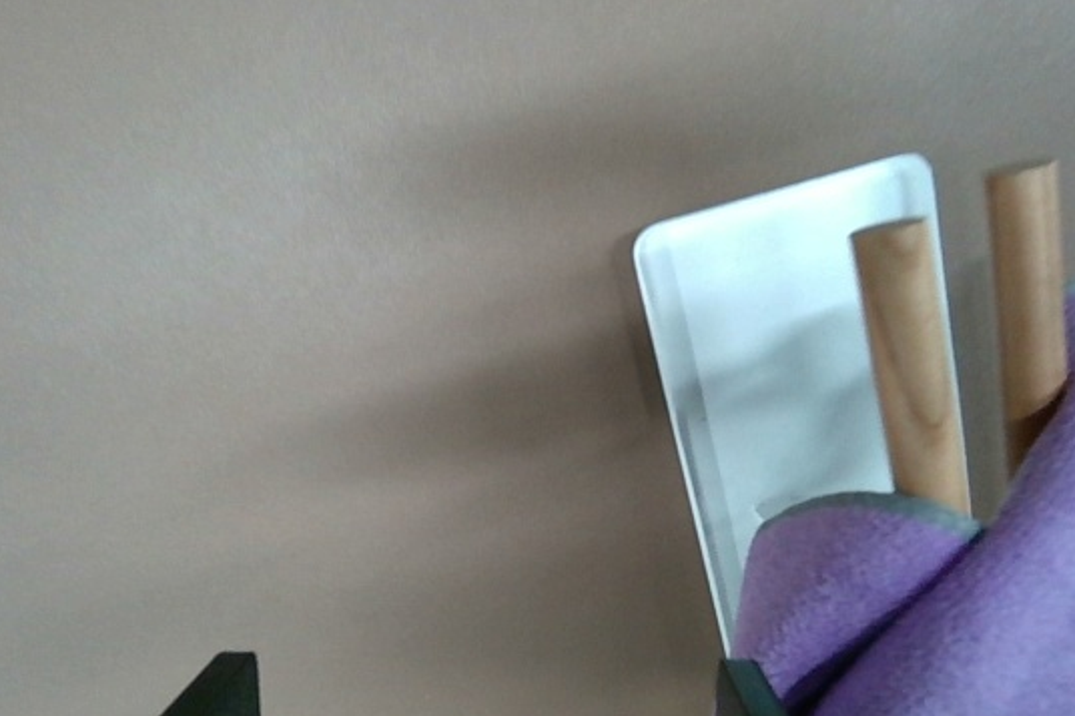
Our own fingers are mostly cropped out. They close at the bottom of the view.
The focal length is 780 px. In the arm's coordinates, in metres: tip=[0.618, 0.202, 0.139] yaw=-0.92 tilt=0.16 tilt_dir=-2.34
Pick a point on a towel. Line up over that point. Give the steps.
Towel: pixel (995, 660)
Spot straight below the gripper: (503, 480)
Gap right in the picture ≈ 0.101 m
Gap up in the picture ≈ 0.011 m (measured parallel to the ground, though from here the point appears below the landing spot)
Picture right, in the arm's axes = (cos(yaw), sin(yaw)) = (cos(-0.92), sin(-0.92)) = (0.606, -0.796)
Picture up, in the arm's axes = (-sin(yaw), cos(yaw)) = (0.796, 0.606)
Move = gap right * picture right + gap up * picture up = 0.101 * (0.606, -0.796) + 0.011 * (0.796, 0.606) = (0.070, -0.074) m
Target = tip + move = (0.618, 0.202) + (0.070, -0.074) = (0.688, 0.128) m
Length of the move = sqrt(0.070^2 + (-0.074)^2) = 0.102 m
Lined up already (within 0.02 m)? 0.102 >= 0.02, so no
